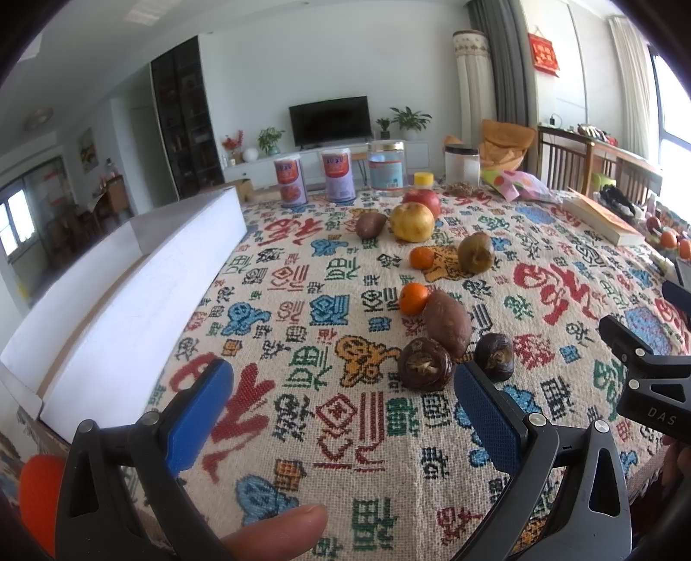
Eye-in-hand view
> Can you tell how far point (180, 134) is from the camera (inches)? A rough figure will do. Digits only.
98
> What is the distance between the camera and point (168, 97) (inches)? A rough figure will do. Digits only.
85
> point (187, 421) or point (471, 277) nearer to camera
point (187, 421)
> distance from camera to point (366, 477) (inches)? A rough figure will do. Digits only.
5
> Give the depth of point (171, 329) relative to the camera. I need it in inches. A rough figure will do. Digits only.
10
